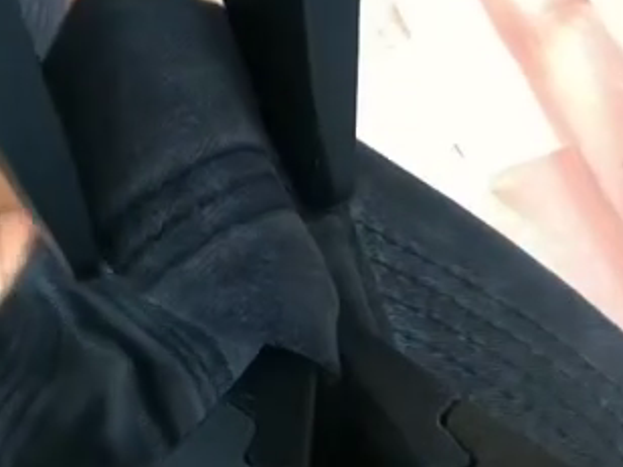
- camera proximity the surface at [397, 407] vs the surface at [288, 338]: The surface at [397, 407].
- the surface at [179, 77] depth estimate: 10.6 cm.
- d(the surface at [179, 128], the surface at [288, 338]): 3.8 cm.
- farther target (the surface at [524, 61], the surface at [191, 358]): The surface at [524, 61].
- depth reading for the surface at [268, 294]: 9.8 cm.
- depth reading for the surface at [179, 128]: 10.4 cm.
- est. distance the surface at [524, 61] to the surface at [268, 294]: 29.7 cm.
